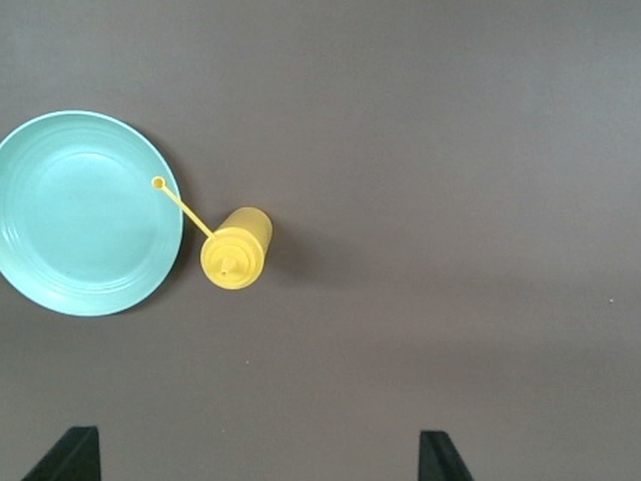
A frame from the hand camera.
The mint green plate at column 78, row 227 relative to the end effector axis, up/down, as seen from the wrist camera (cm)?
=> A correction of 3 cm up.
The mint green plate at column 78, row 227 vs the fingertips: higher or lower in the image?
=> The mint green plate at column 78, row 227 is higher in the image.
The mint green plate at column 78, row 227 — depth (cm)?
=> Roughly 54 cm from the viewpoint.
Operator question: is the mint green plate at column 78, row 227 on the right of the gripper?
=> no
